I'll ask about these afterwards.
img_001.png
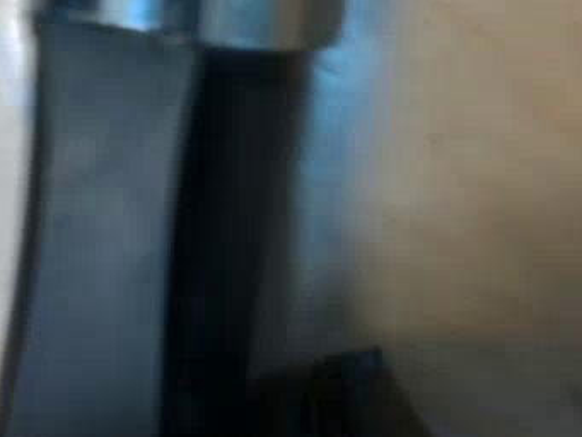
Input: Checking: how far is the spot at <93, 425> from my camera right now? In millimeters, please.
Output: 87 millimetres
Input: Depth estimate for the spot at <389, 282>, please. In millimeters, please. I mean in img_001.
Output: 111 millimetres
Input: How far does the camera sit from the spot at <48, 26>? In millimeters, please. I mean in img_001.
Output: 84 millimetres
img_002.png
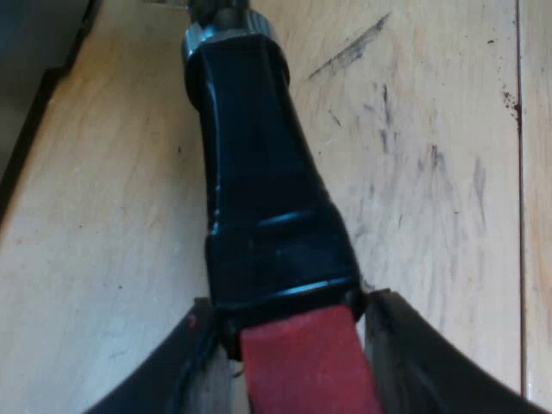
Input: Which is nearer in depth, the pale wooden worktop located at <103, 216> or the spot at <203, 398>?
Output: The spot at <203, 398>
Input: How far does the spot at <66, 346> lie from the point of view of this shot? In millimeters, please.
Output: 231 millimetres
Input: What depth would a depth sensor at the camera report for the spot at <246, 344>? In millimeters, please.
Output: 82 millimetres
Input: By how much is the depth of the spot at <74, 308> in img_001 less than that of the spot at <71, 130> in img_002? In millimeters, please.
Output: 192 millimetres
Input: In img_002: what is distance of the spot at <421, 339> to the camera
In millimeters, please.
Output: 93 millimetres
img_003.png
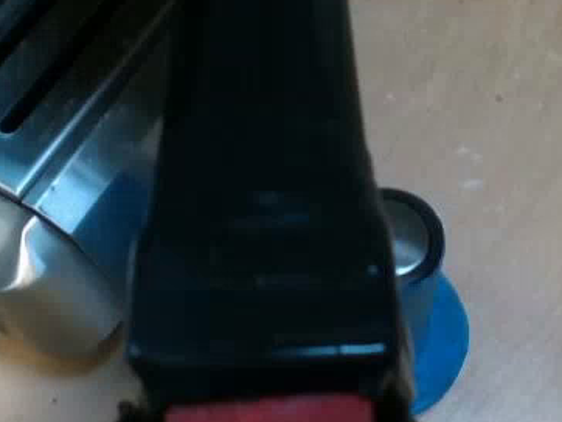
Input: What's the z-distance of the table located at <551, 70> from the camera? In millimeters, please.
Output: 298 millimetres
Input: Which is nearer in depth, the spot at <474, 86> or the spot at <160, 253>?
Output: The spot at <160, 253>
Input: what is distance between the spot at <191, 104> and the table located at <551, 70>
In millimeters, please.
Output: 216 millimetres
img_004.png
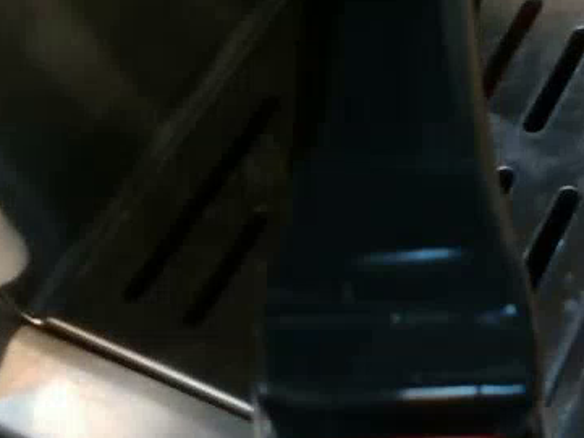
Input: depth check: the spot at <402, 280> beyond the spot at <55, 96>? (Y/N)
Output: N
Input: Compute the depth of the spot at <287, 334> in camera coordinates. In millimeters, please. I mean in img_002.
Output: 82 millimetres
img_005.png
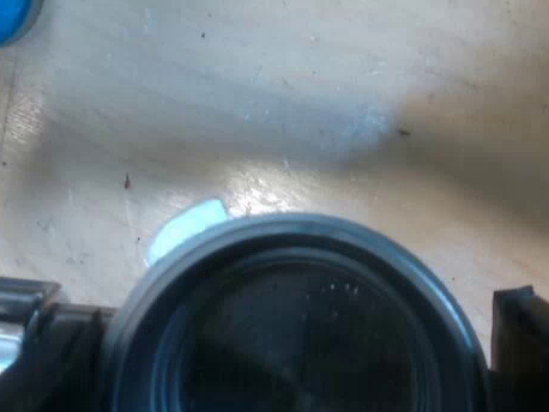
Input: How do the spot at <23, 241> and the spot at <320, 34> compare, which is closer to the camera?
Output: The spot at <320, 34>
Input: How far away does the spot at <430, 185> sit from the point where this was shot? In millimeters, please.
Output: 241 millimetres
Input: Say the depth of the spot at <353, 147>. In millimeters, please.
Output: 246 millimetres
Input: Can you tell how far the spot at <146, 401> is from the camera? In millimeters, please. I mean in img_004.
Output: 206 millimetres
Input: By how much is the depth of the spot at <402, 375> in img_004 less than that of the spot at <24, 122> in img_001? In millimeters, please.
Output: 30 millimetres
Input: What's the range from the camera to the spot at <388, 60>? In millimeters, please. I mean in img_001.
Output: 104 millimetres
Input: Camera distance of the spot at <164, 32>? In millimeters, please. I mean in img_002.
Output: 308 millimetres
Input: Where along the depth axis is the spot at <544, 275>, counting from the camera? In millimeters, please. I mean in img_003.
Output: 267 millimetres
